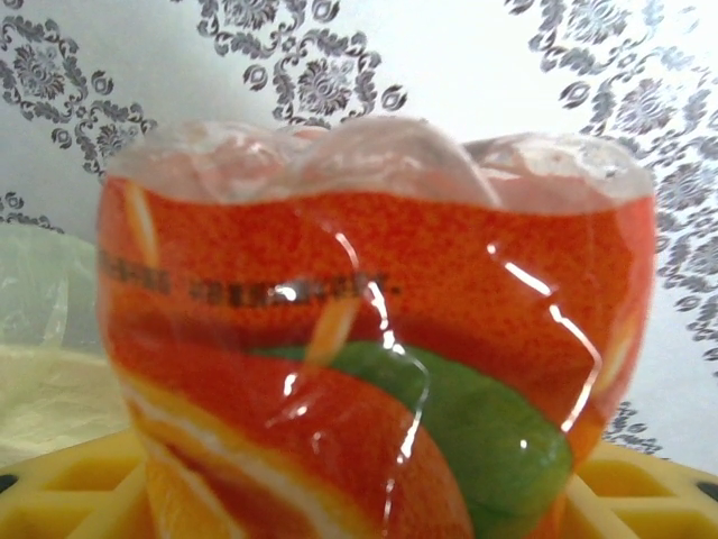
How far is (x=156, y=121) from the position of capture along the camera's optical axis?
0.278 m

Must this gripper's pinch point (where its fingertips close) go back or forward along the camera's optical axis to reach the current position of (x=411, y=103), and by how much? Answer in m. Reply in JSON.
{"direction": "forward", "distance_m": 0.160}

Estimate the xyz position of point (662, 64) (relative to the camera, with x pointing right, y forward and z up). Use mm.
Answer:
(163, 229, 109)

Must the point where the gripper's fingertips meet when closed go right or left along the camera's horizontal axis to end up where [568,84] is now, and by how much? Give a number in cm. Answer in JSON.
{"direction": "right", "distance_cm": 11.8}

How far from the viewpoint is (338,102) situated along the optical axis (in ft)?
0.848

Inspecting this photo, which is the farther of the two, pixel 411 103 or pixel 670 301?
pixel 670 301

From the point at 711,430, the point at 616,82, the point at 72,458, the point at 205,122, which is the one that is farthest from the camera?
the point at 711,430

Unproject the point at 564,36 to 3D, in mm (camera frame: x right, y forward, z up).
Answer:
(111, 226, 123)

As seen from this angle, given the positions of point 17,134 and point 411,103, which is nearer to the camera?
point 411,103

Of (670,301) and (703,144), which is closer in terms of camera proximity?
(703,144)

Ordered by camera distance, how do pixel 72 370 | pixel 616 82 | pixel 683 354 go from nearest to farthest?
pixel 72 370, pixel 616 82, pixel 683 354

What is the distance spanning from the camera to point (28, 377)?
110mm

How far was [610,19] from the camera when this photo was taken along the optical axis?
22.0cm

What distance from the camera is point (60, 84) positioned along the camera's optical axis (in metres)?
0.271

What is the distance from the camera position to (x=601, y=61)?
23.1cm

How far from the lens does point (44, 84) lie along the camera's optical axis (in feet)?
0.892

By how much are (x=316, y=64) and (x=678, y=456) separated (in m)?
0.458

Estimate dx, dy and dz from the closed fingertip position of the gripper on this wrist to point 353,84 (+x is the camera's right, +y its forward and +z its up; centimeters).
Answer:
(0.1, 15.8, 14.2)

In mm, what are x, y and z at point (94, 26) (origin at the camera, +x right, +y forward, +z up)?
(-146, 249, 141)

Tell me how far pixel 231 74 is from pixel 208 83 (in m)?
0.016

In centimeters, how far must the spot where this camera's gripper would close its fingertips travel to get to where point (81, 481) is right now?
5.0

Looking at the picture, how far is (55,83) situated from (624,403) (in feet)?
1.596

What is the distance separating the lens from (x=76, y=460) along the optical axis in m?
0.070

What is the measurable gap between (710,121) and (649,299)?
124 mm

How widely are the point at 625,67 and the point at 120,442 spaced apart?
279 mm

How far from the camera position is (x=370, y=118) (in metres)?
0.261

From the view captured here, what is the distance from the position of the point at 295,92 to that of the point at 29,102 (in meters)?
0.175
